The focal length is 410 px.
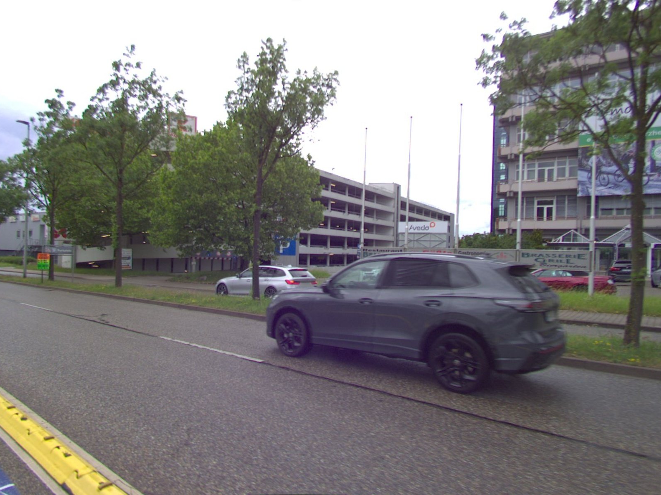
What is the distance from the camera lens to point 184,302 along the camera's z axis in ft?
43.8

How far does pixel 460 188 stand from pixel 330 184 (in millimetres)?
50490

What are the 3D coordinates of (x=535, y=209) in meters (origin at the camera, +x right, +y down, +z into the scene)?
(27.64, -5.06, 58.36)

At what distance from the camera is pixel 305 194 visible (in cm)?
2807

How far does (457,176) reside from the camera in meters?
17.3

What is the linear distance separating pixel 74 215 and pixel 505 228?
44955 millimetres

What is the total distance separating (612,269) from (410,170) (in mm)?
14761

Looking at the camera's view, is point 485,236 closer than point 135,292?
No

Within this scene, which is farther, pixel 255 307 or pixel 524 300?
pixel 255 307

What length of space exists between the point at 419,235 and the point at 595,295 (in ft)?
170

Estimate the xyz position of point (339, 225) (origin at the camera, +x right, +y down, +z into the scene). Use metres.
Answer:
(1.57, -4.13, 79.28)

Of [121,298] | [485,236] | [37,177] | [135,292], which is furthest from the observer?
[485,236]

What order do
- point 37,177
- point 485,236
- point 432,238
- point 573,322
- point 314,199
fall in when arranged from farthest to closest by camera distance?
point 432,238, point 485,236, point 314,199, point 37,177, point 573,322

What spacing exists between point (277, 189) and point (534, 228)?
33.9m

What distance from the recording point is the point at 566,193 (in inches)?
1870

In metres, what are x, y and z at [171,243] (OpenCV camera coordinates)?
(-11.57, -0.25, 29.04)

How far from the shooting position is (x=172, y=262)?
51825 millimetres

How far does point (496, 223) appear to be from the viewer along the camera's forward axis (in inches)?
1992

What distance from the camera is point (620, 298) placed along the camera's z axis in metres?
4.19

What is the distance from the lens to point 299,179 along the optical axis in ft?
93.8

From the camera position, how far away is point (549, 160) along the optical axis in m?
48.7

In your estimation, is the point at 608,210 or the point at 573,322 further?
the point at 608,210

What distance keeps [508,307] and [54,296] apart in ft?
59.7
